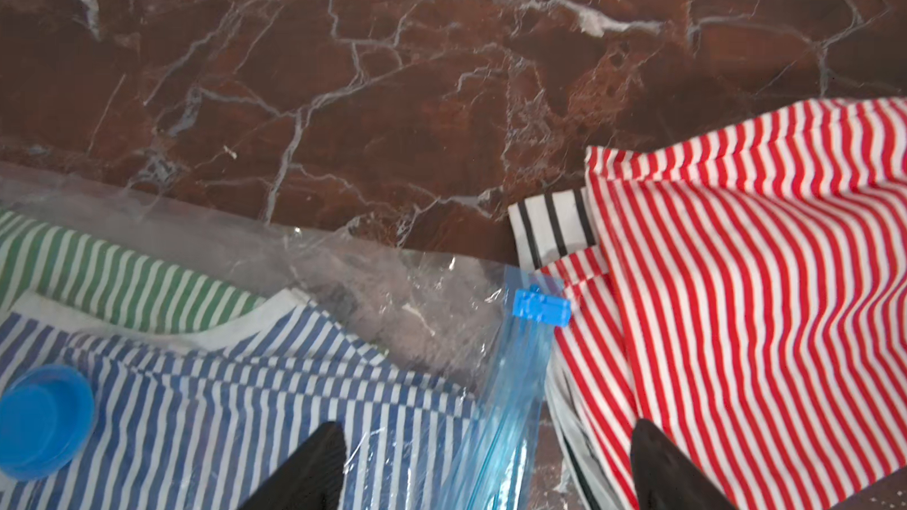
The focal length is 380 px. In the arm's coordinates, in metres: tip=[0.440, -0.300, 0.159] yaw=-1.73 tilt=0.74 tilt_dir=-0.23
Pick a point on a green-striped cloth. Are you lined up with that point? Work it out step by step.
Green-striped cloth: at (170, 305)
Going straight down, the gripper lands at: (469, 380)
Gap right in the picture ≈ -0.186 m
Gap up in the picture ≈ 0.041 m
Picture right, in the arm's axes = (cos(yaw), sin(yaw)) = (cos(-1.73), sin(-1.73)) = (-0.159, -0.987)
Picture up, in the arm's axes = (-sin(yaw), cos(yaw)) = (0.987, -0.159)
Move = gap right × picture right + gap up × picture up = -0.186 × (-0.159, -0.987) + 0.041 × (0.987, -0.159) = (0.070, 0.177) m
New position = tip + move = (0.440, -0.300) + (0.070, 0.177) = (0.510, -0.123) m
Length of the move = √(0.070² + 0.177²) = 0.190 m
Lined up (within 0.02 m)? 0.190 ≥ 0.02, so no
